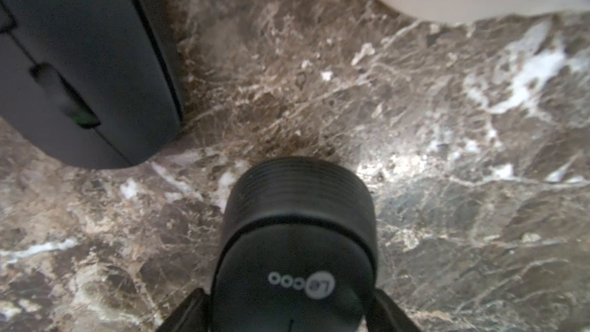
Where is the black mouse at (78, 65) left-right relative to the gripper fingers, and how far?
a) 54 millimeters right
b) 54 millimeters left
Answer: b)
